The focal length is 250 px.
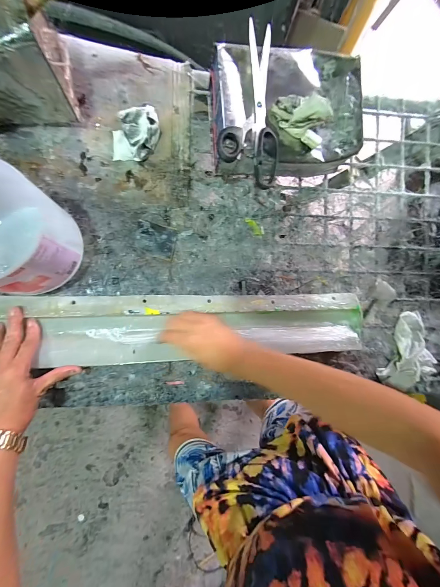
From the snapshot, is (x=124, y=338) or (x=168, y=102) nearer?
(x=124, y=338)

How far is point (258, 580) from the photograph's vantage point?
266 millimetres

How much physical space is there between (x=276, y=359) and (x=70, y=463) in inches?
50.16

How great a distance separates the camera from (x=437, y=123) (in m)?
0.542

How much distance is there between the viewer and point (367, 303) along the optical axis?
1.676ft

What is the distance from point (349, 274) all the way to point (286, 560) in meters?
0.445

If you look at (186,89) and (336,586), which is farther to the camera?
(186,89)

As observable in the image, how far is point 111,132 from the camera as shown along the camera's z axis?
17.60 inches

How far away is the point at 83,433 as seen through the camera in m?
1.158

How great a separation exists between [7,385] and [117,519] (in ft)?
4.194

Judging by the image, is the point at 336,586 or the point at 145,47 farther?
the point at 145,47

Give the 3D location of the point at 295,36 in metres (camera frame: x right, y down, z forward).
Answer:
(0.312, -1.065, 1.052)

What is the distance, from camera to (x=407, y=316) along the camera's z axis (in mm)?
507

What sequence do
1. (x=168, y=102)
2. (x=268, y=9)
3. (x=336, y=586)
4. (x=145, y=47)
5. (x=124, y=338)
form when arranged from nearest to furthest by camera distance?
(x=336, y=586)
(x=124, y=338)
(x=168, y=102)
(x=268, y=9)
(x=145, y=47)

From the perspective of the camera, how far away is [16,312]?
368 millimetres

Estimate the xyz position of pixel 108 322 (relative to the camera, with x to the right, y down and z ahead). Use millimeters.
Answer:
(-177, 46, 403)

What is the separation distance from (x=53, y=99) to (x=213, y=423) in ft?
4.318

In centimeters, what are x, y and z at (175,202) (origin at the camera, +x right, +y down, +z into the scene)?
(-8.2, -16.6, 46.3)

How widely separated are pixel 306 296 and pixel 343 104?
31.8cm

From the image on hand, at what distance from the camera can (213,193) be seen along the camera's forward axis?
1.561 ft

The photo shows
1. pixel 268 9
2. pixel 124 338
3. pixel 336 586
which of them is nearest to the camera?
pixel 336 586

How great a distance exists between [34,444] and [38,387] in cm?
107.1

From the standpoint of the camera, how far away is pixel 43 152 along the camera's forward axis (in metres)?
0.430
